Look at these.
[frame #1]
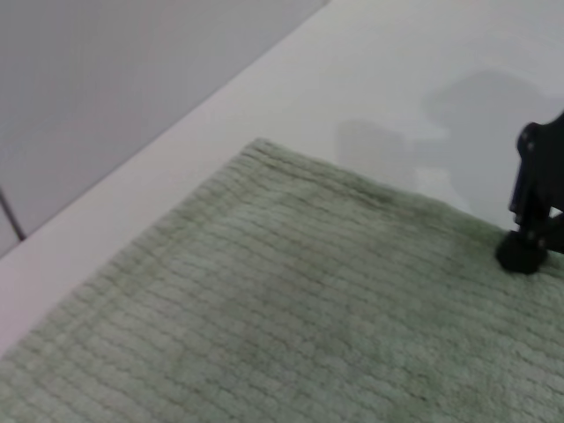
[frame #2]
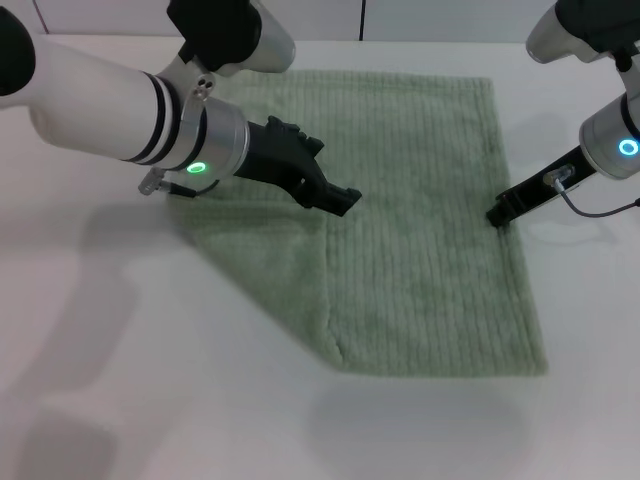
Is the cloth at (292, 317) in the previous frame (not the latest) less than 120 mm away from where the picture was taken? No
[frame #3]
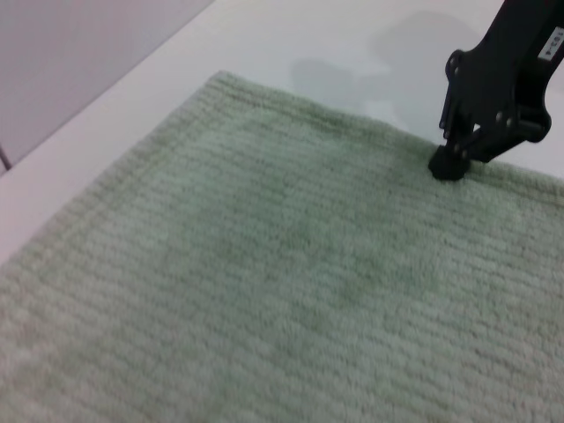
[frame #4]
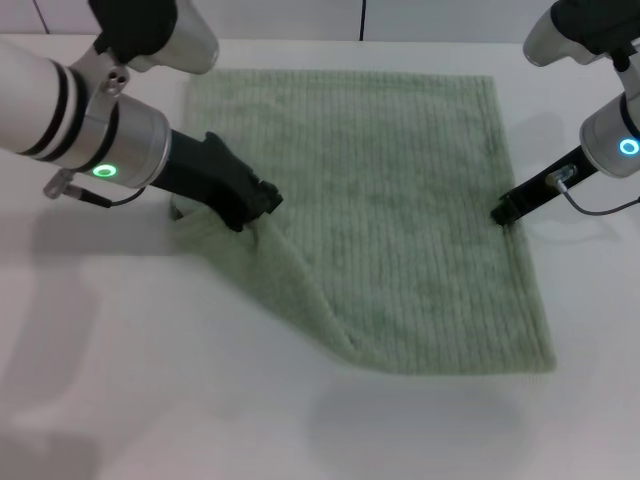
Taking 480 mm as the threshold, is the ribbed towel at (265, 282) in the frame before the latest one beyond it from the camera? No
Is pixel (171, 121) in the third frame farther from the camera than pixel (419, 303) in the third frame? Yes
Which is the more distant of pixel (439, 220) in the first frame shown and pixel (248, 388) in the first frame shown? That's pixel (439, 220) in the first frame shown.
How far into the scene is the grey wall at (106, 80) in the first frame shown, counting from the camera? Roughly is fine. Close to 336 mm.
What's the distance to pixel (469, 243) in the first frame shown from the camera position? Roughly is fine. Estimated at 300 mm.
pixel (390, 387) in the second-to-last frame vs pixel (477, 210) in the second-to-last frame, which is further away Pixel (477, 210) in the second-to-last frame, by depth.
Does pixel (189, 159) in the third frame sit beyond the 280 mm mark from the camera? Yes
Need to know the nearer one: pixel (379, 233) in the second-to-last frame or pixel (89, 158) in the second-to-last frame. It looks like pixel (379, 233) in the second-to-last frame is nearer.
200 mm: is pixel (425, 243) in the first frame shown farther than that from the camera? Yes
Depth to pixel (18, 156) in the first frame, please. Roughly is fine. Looks like 305 mm.
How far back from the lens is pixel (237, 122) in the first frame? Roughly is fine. About 399 mm from the camera.
